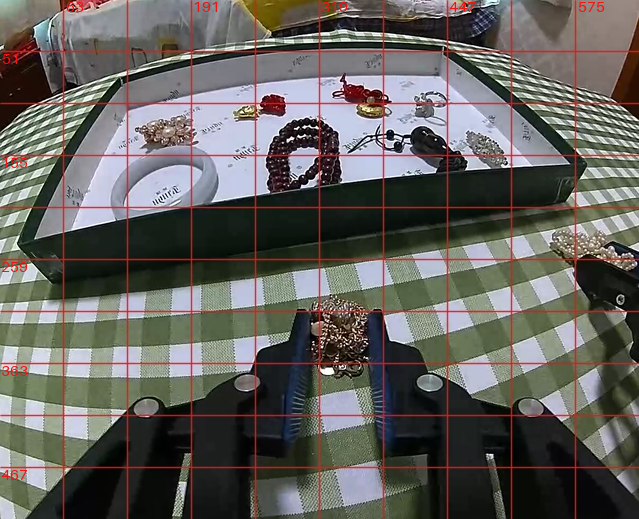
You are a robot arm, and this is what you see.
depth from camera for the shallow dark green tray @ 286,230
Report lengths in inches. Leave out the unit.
5.9
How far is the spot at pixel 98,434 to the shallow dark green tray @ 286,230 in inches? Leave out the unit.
5.0
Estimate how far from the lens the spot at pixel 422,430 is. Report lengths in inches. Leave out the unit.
2.6
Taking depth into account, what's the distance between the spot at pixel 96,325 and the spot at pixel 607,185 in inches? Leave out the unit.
14.7
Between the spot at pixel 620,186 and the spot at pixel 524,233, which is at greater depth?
spot at pixel 620,186
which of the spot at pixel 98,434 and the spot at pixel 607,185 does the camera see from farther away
spot at pixel 607,185
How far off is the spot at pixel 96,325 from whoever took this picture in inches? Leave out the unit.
5.2
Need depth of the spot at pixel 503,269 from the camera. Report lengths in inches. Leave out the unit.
5.9
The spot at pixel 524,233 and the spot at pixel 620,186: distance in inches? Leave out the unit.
6.4
